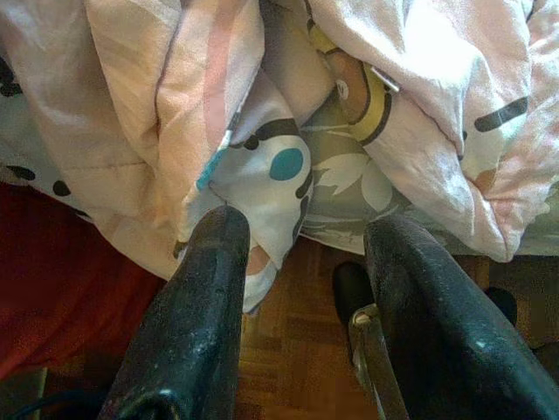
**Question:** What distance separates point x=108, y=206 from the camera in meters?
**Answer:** 0.272

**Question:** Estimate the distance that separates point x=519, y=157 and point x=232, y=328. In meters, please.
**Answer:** 0.267

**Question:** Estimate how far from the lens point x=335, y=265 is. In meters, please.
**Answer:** 0.686

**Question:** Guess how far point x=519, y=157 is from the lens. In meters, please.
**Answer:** 0.254

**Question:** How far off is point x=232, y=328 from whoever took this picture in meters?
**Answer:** 0.069

